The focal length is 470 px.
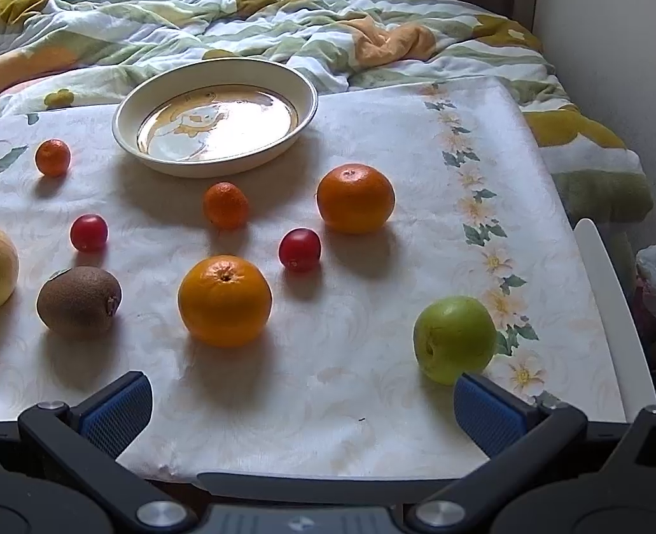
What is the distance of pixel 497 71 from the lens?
2.989 feet

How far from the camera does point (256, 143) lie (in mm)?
428

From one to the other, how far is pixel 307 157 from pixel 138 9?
0.875 meters

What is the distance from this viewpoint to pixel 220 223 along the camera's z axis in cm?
35.2

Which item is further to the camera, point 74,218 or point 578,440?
point 74,218

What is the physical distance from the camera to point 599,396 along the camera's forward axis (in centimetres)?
26.8

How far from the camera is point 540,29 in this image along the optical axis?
1236 millimetres

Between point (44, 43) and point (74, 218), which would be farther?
point (44, 43)

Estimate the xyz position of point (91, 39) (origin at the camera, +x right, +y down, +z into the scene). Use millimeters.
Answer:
(-534, -522, 899)

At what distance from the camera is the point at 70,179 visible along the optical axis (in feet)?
1.323

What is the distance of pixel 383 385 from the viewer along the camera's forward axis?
286mm

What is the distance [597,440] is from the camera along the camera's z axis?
3.08 inches

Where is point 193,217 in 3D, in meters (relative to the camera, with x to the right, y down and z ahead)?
(-0.108, -0.040, 0.373)

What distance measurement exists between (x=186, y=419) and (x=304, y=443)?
0.235ft

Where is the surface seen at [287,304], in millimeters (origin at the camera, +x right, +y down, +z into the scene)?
(-28, 26, 322)

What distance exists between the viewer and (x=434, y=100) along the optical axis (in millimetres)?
509

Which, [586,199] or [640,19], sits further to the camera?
[640,19]

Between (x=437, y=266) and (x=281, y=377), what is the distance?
143 mm

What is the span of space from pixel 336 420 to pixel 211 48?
2.711ft

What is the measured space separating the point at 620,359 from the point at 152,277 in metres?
0.338

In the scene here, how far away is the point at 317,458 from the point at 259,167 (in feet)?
0.851

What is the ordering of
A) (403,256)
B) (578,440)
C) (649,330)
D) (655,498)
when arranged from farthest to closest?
1. (649,330)
2. (403,256)
3. (578,440)
4. (655,498)

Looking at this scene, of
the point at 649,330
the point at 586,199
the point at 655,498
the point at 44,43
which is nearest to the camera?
the point at 655,498
